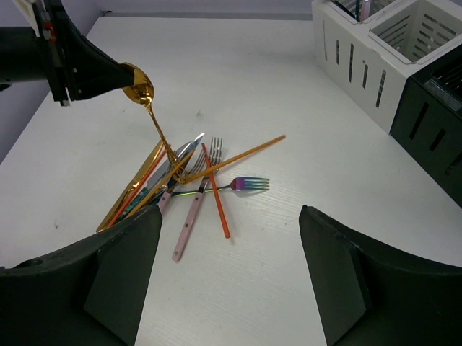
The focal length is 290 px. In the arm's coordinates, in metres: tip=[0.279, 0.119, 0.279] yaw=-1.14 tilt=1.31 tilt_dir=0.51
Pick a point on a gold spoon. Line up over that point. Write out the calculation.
Gold spoon: at (140, 93)
Spot straight below the gripper: (292, 271)
Error right in the picture ≈ -0.169 m
Error up in the picture ≈ 0.224 m
Picture right, in the arm's axes = (cos(yaw), sin(yaw)) = (cos(-1.14), sin(-1.14)) = (0.418, -0.909)
Picture up, in the arm's axes = (-sin(yaw), cos(yaw)) = (0.909, 0.418)
Move = error right × picture right + error up × picture up = -0.169 × (0.418, -0.909) + 0.224 × (0.909, 0.418) = (0.133, 0.247) m
New position = tip + move = (0.279, 0.119) + (0.133, 0.247) = (0.412, 0.366) m
Length of the move = √(0.133² + 0.247²) = 0.281 m
Lined up to begin with (within 0.02 m)? 0.281 ≥ 0.02, so no
